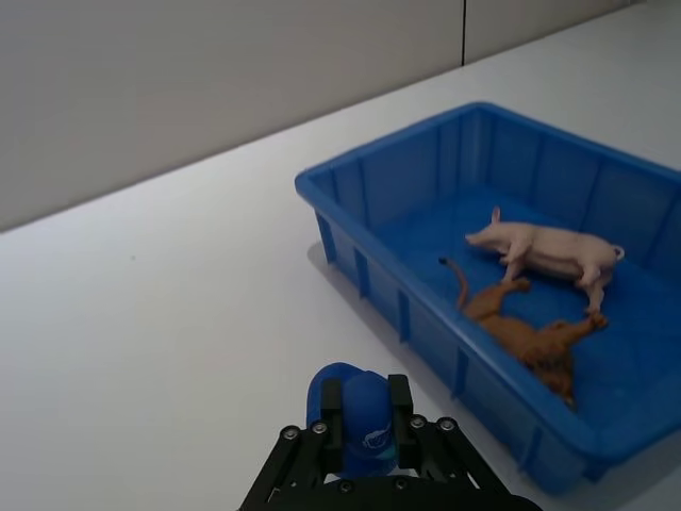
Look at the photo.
Which is the closer of the two, point (451, 316) or point (276, 361)?
Point (451, 316).
Point (591, 154) is less than 20 cm from camera, true?
No.
Which object has the greater depth, point (117, 62) or point (32, 442)?
Point (117, 62).
Give me the depth of point (170, 445). Round it.
22 cm.
Where along the depth axis is point (587, 352), counting from the camera? Round it.
23 cm.
